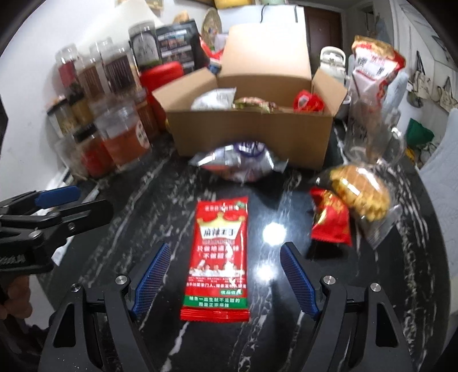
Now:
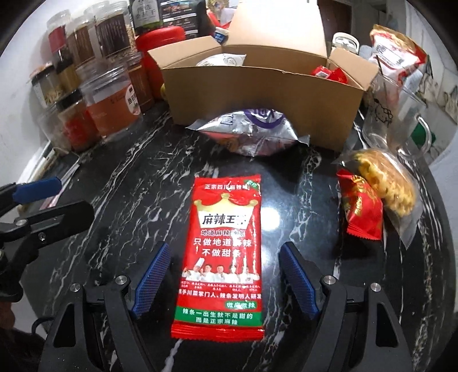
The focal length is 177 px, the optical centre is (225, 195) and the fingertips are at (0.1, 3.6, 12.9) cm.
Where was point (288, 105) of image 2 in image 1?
[271, 135]
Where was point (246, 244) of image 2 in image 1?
[235, 249]
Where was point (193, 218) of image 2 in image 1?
[196, 232]
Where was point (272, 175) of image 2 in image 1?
[258, 196]
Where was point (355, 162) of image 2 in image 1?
[327, 179]
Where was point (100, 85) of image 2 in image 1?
[113, 122]
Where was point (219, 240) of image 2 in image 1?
[216, 247]
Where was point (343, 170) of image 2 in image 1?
[315, 188]
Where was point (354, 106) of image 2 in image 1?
[326, 130]
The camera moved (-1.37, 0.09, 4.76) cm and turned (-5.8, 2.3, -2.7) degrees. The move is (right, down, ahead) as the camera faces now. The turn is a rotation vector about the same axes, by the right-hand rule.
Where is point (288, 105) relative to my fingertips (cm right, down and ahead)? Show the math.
Same point in image 1: (271, 135)
Lens distortion: too large to triangulate
Depth by eye ~ 15.7 cm
Right of the camera ~ 6.6 cm
Down from the camera ~ -9.3 cm
From the fingertips = (right, down, depth) - fingertips = (6.6, -9.3, 15.7) - (0.1, 3.6, 12.9) = (6.5, -12.9, 2.8) cm
Between the fingers? no
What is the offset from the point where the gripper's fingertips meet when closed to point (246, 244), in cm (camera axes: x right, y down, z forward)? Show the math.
Same point in image 1: (235, 249)
Lens distortion: small
Corrected for the turn = (235, 249) rotated by (5.8, -2.3, 2.7) degrees = (226, 230)
Disparity in x = 226 - 246 = -20 px
Pixels from centre = 226 - 225 = 1 px
Depth = (focal length * move right - pixels from centre * move ahead) / disparity = (177 * (-1.37) - 1 * 4.76) / (-20) = (-242.49 - 4.76) / (-20) = -247.25 / (-20) = 12.4 cm
Right of the camera ~ 1.5 cm
Down from the camera ~ 3.6 cm
From the fingertips = (right, down, depth) - fingertips = (1.5, 3.6, 12.4) - (0.1, 3.6, 12.9) = (1.4, 0.0, -0.5) cm
Between the fingers? yes
